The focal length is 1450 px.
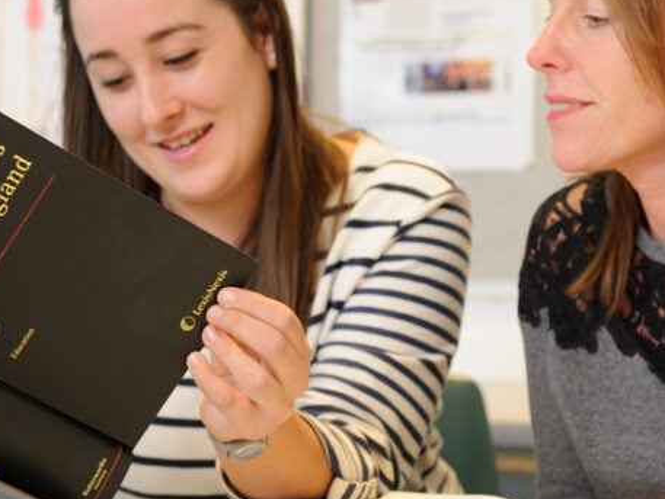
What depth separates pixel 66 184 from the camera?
852 millimetres

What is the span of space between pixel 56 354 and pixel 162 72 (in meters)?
0.54

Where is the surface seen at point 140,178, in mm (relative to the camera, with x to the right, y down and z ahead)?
(-197, -73, 1488)

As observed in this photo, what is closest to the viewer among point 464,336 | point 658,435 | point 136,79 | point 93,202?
point 93,202

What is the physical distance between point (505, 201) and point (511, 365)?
0.94ft

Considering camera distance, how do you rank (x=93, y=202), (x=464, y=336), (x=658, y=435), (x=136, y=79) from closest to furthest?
1. (x=93, y=202)
2. (x=658, y=435)
3. (x=136, y=79)
4. (x=464, y=336)

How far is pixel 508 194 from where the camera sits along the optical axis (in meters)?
2.53

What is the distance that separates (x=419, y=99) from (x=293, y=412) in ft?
5.23

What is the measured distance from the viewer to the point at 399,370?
1.26m

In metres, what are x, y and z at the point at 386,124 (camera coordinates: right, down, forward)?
(0.10, -0.23, 2.62)

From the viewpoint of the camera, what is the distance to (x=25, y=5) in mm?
2879

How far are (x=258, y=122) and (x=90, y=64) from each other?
17 cm

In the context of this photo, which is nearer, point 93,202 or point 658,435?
point 93,202

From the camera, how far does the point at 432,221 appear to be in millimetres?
1342

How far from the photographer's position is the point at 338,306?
1333 mm

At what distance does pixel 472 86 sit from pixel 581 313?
1357 mm

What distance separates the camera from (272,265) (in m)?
1.37

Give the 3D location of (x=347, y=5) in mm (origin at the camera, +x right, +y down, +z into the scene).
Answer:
(27, -445, 2637)

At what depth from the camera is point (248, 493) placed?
1.10m

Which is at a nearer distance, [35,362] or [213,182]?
[35,362]

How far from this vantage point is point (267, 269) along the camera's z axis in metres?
1.37

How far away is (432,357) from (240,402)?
0.36m
